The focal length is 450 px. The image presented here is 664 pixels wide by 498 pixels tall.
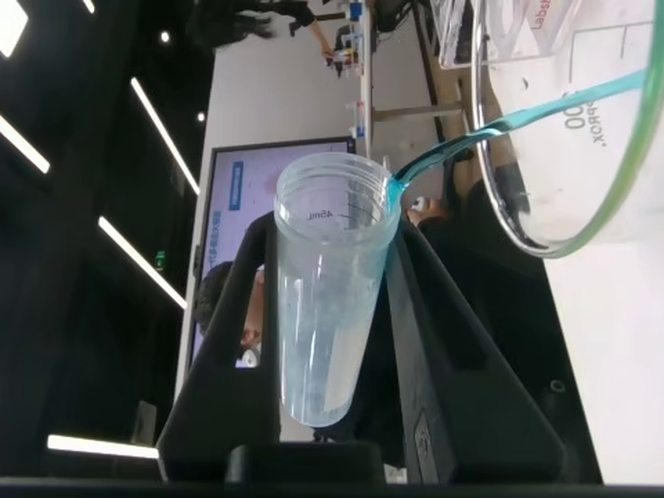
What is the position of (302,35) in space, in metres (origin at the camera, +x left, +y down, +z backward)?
(0.283, -1.991, -4.134)

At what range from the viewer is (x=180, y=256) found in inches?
204.44

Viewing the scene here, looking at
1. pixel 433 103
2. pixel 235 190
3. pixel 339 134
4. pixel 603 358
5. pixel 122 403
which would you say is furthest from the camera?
pixel 122 403

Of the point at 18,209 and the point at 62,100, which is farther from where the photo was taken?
the point at 62,100

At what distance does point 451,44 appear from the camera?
29.5cm

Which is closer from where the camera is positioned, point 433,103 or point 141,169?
point 433,103

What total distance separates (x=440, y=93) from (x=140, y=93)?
3.118m

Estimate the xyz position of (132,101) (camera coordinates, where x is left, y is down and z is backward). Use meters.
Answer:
(2.146, -1.582, -4.600)

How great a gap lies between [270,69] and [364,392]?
377.0cm

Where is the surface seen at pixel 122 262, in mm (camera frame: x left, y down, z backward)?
(2182, 137, -4464)

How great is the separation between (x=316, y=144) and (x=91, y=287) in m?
2.585

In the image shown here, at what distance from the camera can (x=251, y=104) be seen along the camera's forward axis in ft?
12.775

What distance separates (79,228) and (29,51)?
1582 millimetres

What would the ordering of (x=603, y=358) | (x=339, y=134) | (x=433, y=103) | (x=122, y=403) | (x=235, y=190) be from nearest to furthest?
(x=603, y=358), (x=235, y=190), (x=339, y=134), (x=433, y=103), (x=122, y=403)

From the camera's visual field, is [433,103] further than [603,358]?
Yes

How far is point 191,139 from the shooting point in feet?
17.196

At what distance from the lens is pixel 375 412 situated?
81.1 centimetres

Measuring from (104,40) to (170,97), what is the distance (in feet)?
3.135

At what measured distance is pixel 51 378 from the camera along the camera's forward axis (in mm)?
3745

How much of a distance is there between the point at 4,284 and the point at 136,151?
76.07 inches

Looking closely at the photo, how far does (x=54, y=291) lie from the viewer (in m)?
3.775

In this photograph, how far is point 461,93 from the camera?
3145mm

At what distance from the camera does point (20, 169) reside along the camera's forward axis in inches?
137.49
